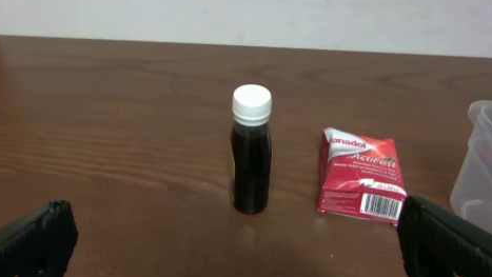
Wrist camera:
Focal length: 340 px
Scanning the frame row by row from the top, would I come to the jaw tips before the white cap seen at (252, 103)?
Nope.

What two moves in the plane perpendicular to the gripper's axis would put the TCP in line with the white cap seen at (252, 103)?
To line the gripper up with the white cap seen at (252, 103) in its own frame, it should move 0.7 in right and 1.7 in down.

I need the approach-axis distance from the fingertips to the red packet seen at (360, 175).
To be level with the red packet seen at (360, 175), the gripper must still advance 6.3 in.

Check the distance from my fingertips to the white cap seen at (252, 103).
The Euclidean distance from the gripper fingertips to the white cap seen at (252, 103) is 6.2 in.

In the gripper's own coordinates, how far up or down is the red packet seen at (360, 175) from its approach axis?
The TCP, moving up or down in the tool frame to center on the red packet seen at (360, 175), needs to go 4.6 in down.

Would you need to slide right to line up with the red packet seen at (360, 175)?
Yep

